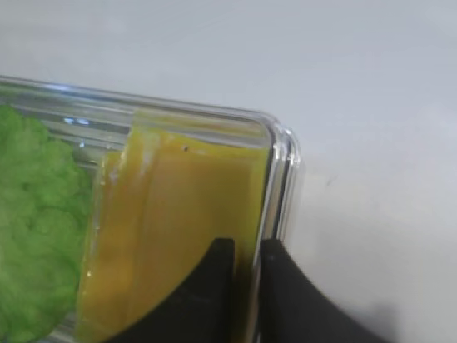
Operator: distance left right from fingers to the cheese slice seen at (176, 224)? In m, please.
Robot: left 0.028 meters
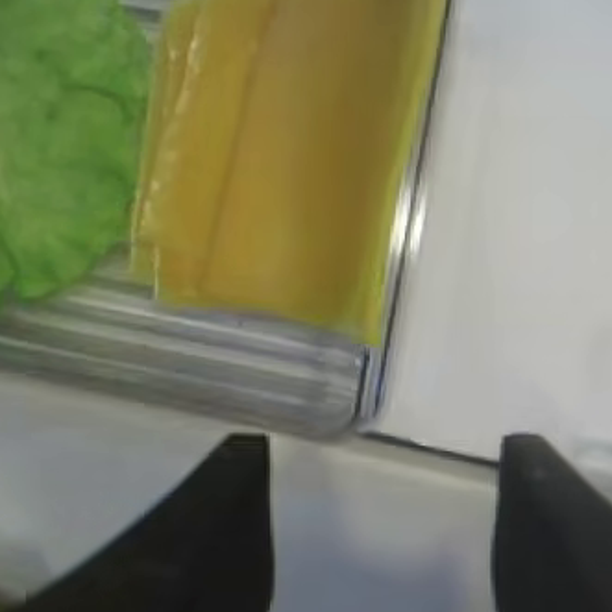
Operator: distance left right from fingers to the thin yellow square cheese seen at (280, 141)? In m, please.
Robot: left 0.029 meters
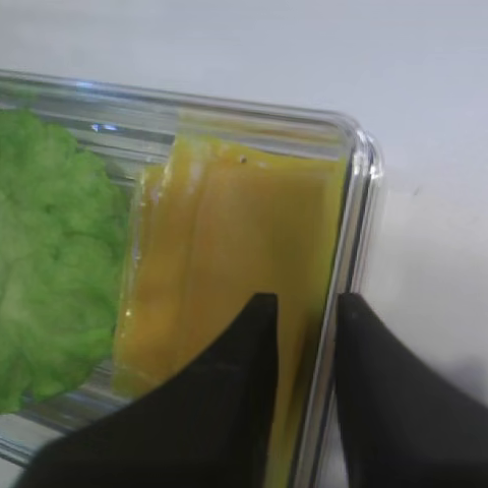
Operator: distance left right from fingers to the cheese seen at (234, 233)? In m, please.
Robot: left 0.023 meters
